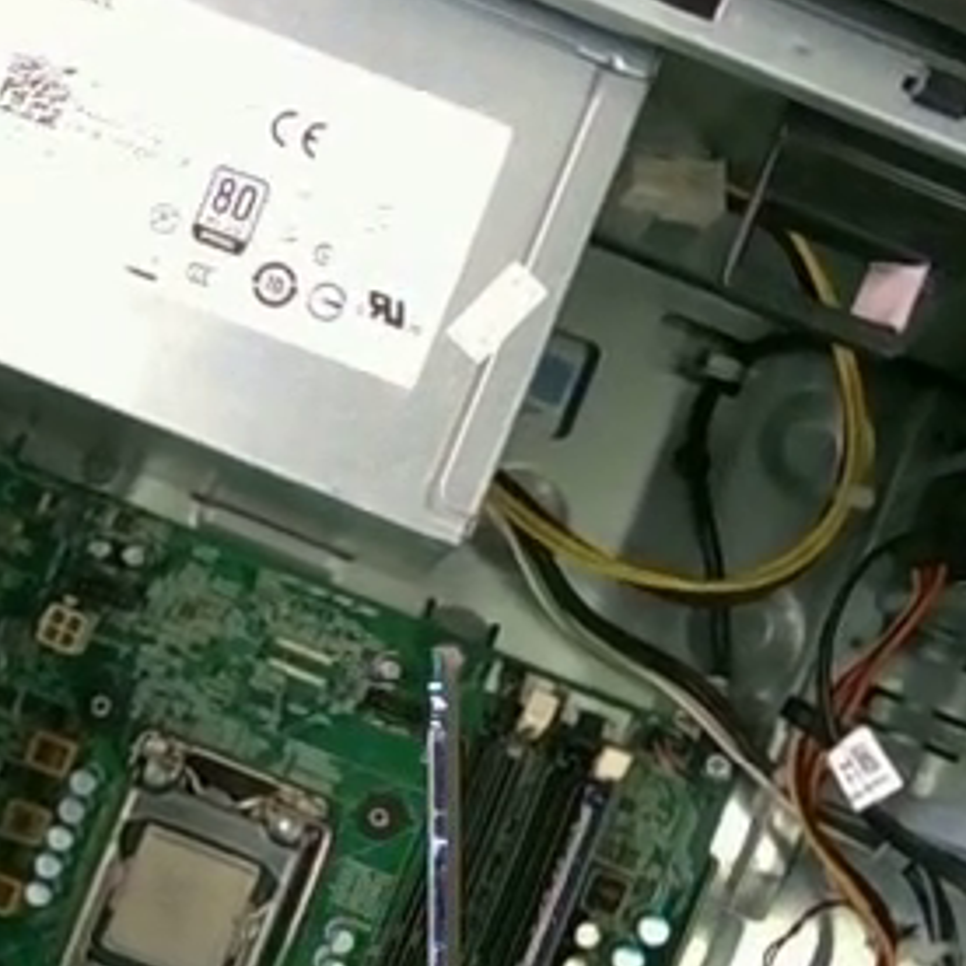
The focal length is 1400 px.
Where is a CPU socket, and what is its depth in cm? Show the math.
Location: (218, 848)
Edges: (103, 857), (282, 929)
Size in pixels = √((282 - 103)² + (929 - 857)²) = 193 px
True size ≈ 4.7 cm
Depth = focal length × true size / size in pixels = 1400 × 4.7 / 193 = 34.1 cm
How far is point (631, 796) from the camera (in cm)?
34.8
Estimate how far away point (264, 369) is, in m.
0.208
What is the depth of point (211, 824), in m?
0.342
